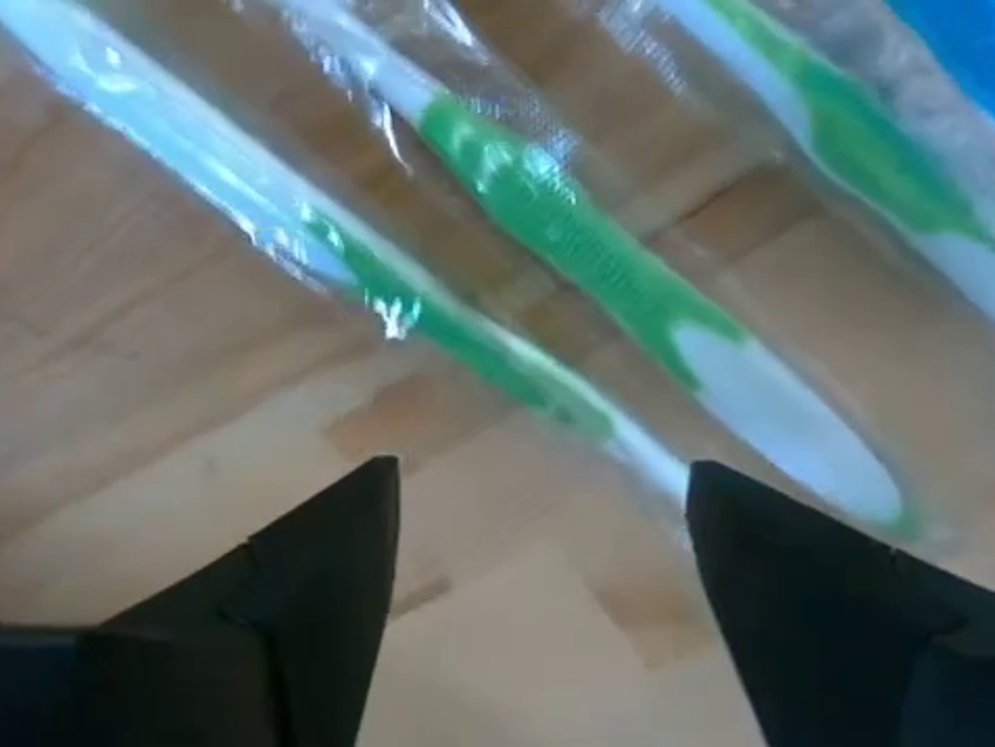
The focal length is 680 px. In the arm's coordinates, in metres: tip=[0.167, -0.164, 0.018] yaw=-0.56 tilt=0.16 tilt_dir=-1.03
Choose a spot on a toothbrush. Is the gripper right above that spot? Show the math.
Toothbrush: at (697, 341)
Going straight down, the gripper lands at: (519, 442)
Offset right in the image ~ 0.030 m
Offset up in the image ~ 0.020 m
Image right, in the arm's axes = (cos(yaw), sin(yaw)) = (cos(-0.56), sin(-0.56)) = (0.847, -0.531)
Image up, in the arm's axes = (-sin(yaw), cos(yaw)) = (0.531, 0.847)
Move = offset right * image right + offset up * image up = 0.030 * (0.847, -0.531) + 0.020 * (0.531, 0.847) = (0.036, 0.001) m
New position = tip + move = (0.167, -0.164) + (0.036, 0.001) = (0.203, -0.163) m
Length of the move = sqrt(0.036**2 + 0.001**2) = 0.036 m
Lined up (within 0.02 m)? 0.036 >= 0.02, so no
